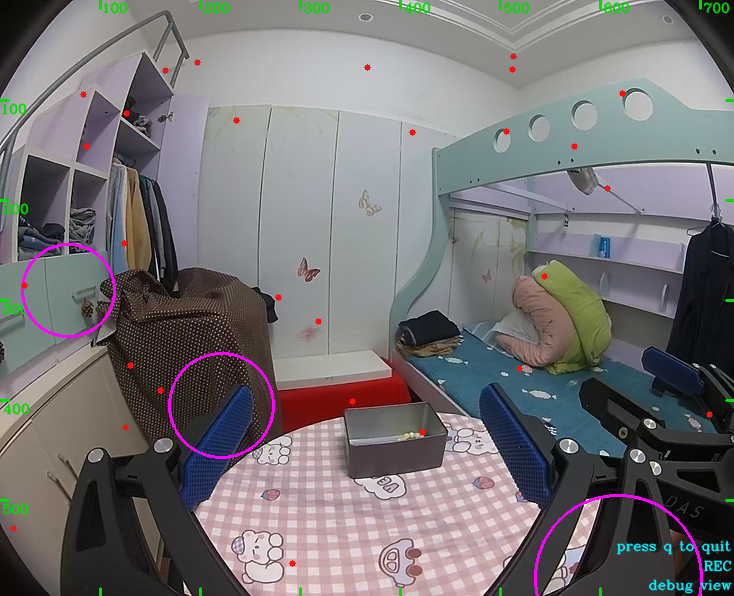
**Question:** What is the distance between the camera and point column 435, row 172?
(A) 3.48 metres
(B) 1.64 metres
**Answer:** (B) 1.64 metres

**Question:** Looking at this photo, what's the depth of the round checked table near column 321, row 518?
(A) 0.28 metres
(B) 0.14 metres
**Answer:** (A) 0.28 metres

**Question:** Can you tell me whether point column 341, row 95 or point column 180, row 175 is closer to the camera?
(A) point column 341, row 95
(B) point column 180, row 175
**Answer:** (B) point column 180, row 175

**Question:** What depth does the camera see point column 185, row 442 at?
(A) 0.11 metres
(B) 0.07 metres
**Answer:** (B) 0.07 metres

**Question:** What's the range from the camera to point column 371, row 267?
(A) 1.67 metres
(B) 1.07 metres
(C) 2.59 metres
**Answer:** (A) 1.67 metres

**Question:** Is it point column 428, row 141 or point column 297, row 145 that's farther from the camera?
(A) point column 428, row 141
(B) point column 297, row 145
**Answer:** (A) point column 428, row 141

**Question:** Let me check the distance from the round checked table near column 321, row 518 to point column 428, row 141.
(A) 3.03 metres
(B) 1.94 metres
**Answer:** (B) 1.94 metres

